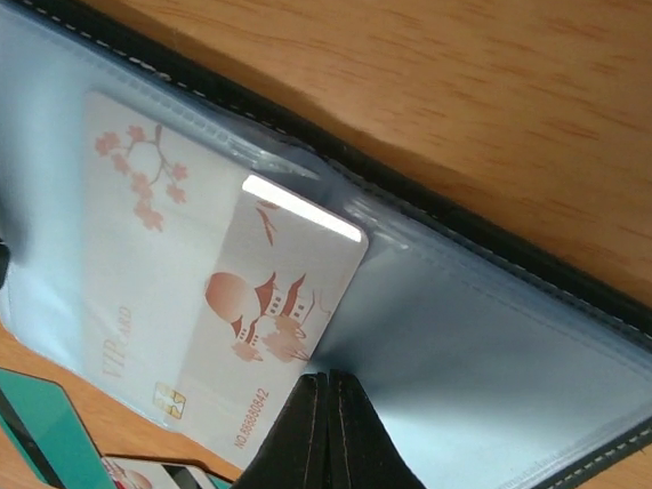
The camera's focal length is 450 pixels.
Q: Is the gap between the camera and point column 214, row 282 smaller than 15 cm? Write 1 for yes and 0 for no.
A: 1
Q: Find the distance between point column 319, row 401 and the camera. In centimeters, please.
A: 7.8
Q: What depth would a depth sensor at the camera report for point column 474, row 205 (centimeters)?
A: 7.4
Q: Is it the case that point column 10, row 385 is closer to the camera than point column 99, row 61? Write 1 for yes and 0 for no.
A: 0
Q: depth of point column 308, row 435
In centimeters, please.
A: 6.7
